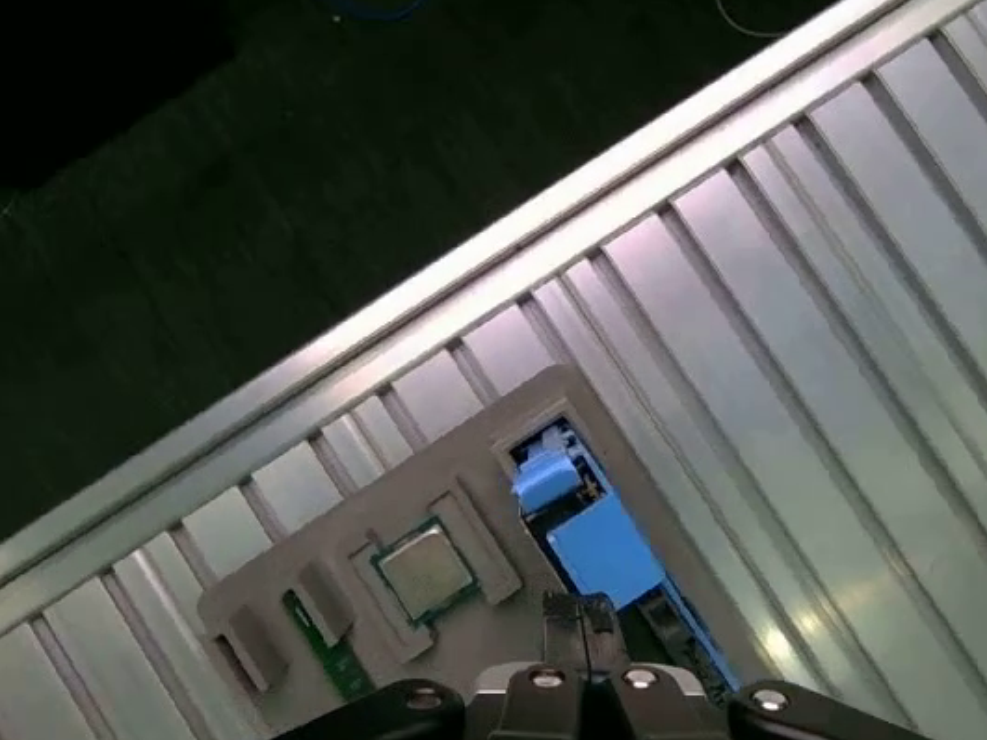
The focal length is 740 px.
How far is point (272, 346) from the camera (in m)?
1.161
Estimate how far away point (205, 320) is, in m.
1.166
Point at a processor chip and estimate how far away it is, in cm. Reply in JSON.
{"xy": [426, 571], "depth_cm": 32.3}
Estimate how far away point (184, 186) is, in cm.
117.7
